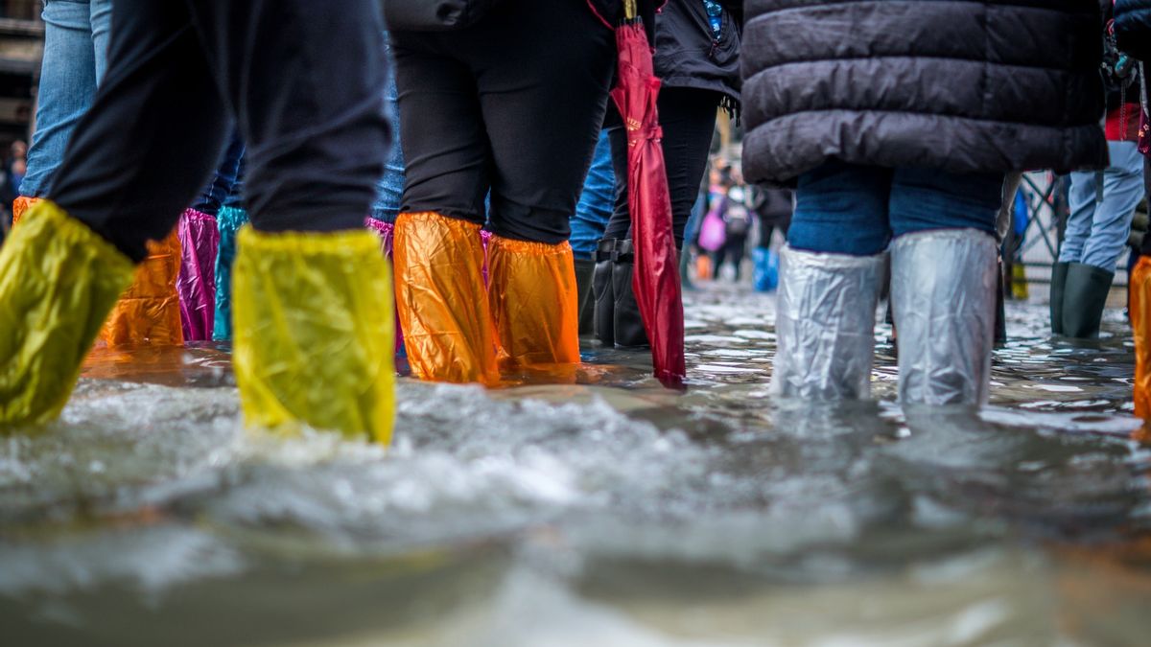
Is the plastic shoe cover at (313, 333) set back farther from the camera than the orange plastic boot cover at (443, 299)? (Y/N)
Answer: N
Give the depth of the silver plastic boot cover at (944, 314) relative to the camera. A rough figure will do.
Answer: Its depth is about 264 centimeters.
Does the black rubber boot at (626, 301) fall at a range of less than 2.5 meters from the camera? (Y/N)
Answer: N
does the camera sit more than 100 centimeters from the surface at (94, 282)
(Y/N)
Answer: Y
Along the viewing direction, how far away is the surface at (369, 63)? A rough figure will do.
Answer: The camera is 234 centimeters from the surface at (369, 63).
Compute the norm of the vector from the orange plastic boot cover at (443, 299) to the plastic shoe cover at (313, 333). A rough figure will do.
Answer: Best guess: 77 centimeters.
